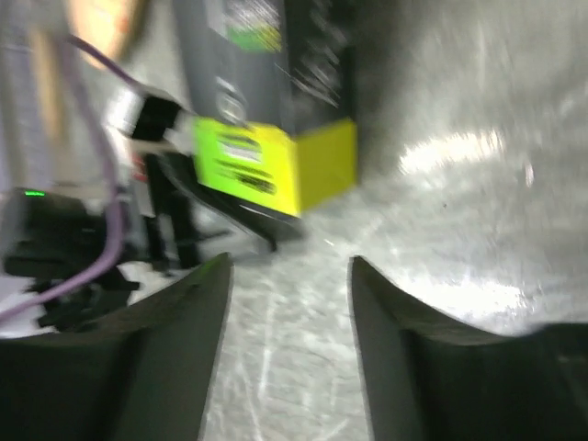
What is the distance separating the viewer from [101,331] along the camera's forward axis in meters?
0.072

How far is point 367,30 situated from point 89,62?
49.0cm

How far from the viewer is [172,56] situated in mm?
367

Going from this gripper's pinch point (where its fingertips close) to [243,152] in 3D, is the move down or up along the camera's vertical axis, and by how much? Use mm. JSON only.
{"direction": "up", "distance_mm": 58}

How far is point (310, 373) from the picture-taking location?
0.287 metres

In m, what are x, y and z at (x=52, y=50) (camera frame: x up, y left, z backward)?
(0.295, 0.434, -0.625)

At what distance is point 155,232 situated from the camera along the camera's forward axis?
0.286 meters

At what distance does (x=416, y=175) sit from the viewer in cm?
20.3

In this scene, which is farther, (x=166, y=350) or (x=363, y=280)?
(x=363, y=280)

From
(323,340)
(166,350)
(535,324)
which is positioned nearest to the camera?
(166,350)

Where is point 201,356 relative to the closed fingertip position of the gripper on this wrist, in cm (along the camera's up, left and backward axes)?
(-2.4, 2.5, 3.9)

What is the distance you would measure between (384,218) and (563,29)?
0.122 meters

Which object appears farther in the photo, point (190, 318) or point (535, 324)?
point (535, 324)

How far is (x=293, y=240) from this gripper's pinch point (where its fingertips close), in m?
0.131

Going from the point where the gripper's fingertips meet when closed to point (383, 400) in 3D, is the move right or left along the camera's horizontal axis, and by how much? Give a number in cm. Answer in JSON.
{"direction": "right", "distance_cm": 2.6}

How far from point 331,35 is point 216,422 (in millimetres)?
414

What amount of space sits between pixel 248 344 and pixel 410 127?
0.812ft

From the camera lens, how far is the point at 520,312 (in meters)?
0.175

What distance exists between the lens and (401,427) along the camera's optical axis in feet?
0.254

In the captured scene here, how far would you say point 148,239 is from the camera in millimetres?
280

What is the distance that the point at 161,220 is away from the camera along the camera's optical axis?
0.279 meters

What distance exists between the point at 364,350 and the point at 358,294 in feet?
0.064

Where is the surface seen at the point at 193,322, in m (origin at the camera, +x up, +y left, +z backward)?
(-0.029, 0.030, -0.101)

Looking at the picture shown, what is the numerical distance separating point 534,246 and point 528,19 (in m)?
0.102

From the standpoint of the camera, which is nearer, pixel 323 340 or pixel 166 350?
pixel 166 350

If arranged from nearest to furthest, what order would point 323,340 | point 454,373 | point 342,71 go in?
1. point 454,373
2. point 342,71
3. point 323,340

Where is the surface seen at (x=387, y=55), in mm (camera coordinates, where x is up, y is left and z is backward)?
(93, -49, -206)
